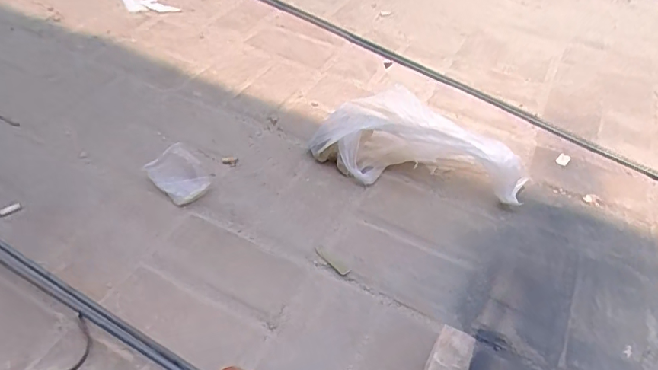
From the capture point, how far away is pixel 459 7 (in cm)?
115.2

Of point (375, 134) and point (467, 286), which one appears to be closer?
point (467, 286)

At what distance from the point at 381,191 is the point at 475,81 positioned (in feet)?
1.25

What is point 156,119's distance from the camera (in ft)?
2.99

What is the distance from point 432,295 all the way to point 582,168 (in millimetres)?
397

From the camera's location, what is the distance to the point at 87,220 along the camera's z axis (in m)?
0.72

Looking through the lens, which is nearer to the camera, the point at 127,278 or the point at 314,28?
the point at 127,278

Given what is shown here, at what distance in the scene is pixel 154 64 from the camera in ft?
3.37

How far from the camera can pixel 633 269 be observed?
69.1 cm

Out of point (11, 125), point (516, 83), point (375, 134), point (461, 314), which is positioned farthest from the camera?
point (516, 83)

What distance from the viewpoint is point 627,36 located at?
3.960 ft

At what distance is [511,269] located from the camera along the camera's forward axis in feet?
2.22

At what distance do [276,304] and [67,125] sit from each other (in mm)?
562

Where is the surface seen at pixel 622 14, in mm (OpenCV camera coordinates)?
(780, -454, 1280)

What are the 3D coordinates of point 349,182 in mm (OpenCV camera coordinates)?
(34, -4, 777)

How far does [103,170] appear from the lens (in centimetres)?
81.7

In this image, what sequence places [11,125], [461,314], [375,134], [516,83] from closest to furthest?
[461,314]
[375,134]
[11,125]
[516,83]

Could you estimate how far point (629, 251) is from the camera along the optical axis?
715 millimetres

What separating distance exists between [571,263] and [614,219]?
0.13 metres

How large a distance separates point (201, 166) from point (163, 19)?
1.820 feet

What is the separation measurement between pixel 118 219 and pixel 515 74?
81.0cm

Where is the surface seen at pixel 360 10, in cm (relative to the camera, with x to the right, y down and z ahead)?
(7.3, -40.6, 111.9)

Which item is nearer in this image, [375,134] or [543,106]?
[375,134]
